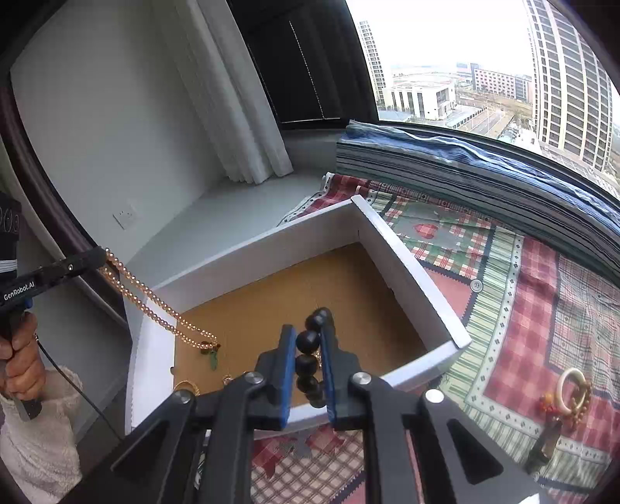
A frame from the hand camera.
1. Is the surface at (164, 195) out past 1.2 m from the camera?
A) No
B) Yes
A
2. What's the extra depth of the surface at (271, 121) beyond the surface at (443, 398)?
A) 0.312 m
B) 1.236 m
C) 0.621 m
C
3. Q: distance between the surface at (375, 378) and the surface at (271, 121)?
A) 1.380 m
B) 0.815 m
B
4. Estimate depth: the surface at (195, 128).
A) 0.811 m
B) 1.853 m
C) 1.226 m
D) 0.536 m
A
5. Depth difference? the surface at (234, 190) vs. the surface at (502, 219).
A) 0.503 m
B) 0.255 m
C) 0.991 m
A
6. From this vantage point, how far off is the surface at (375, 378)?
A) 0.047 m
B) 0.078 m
B
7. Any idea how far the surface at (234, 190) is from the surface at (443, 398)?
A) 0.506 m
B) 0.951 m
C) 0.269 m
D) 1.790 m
B
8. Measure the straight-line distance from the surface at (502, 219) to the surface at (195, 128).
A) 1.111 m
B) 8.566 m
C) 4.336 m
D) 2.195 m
A
